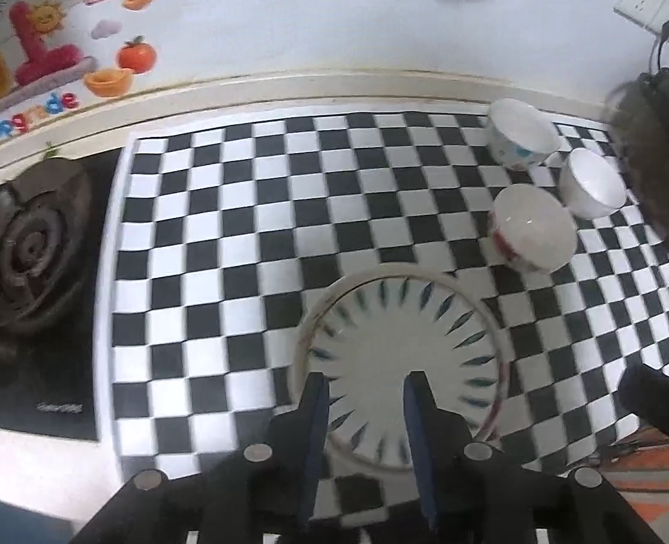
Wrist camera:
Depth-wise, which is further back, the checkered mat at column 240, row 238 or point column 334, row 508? the checkered mat at column 240, row 238
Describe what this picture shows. A dark two-fingered gripper is held over a plate with a leaf-like pattern on a black and white checkered surface, with small white bowls to the right and a black stove on the left.
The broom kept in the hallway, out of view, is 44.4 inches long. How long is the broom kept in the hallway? The broom in the hallway is 44.4 inches long.
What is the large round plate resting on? The plate is resting on a black and white checkered surface.
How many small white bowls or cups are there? There are three small white bowls or cups.
